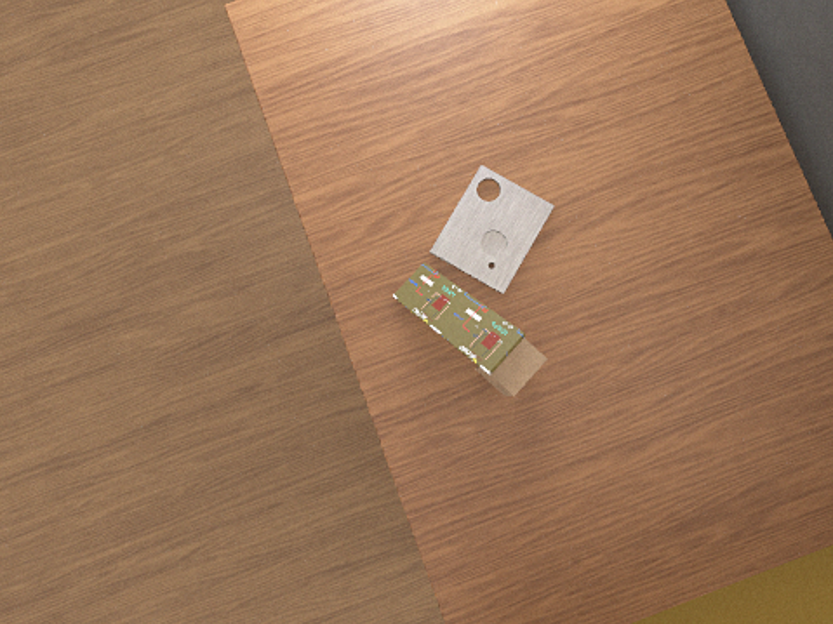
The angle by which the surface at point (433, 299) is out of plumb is 50°.
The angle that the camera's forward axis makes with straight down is 7°.
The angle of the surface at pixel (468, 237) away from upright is 90°.
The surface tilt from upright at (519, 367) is 90°.
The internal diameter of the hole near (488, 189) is 36 millimeters.
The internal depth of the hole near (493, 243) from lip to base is 6 millimeters.
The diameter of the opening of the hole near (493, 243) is 39 millimeters.
